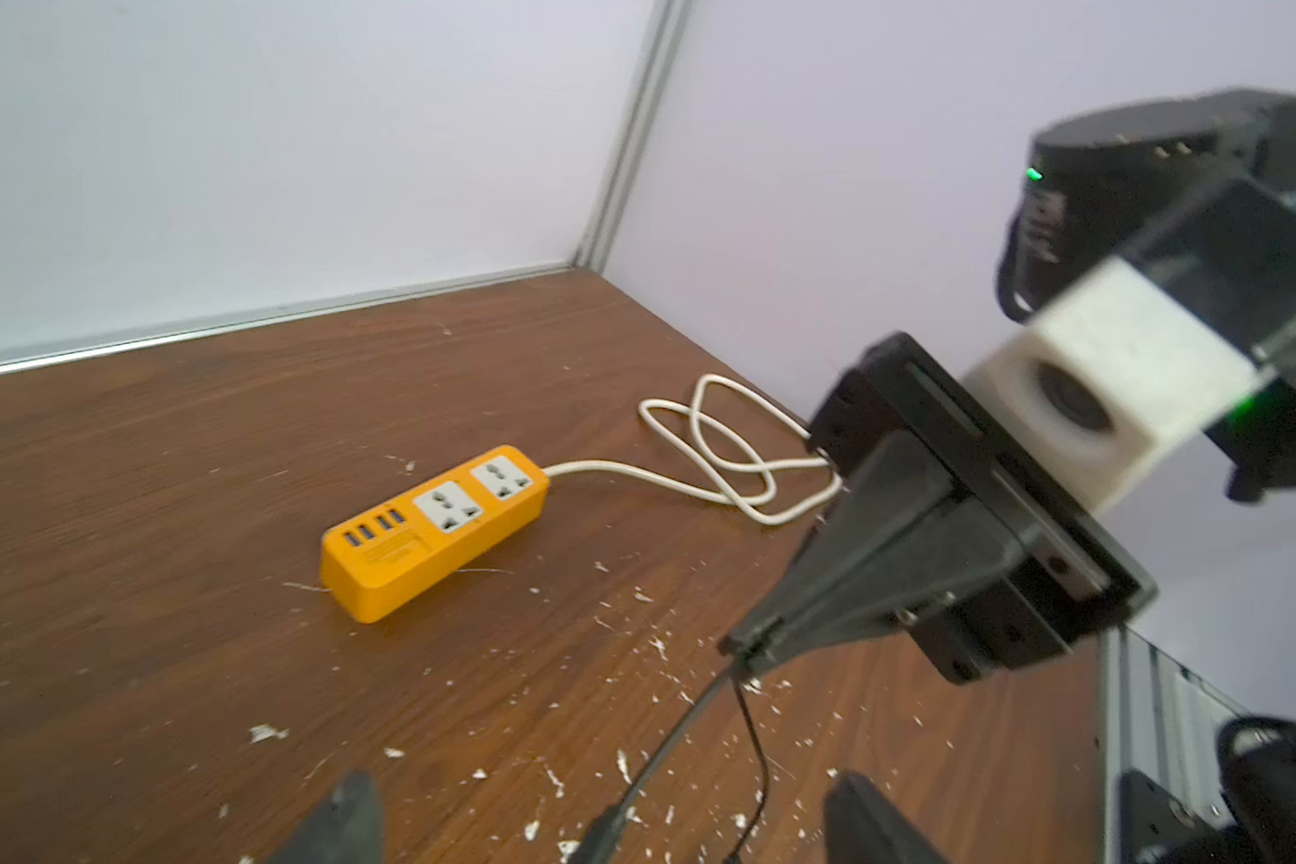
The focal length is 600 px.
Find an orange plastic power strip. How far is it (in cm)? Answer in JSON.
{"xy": [391, 551], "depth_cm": 35.1}
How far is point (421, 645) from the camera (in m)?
0.349
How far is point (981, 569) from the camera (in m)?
0.164
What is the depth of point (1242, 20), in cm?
43.4
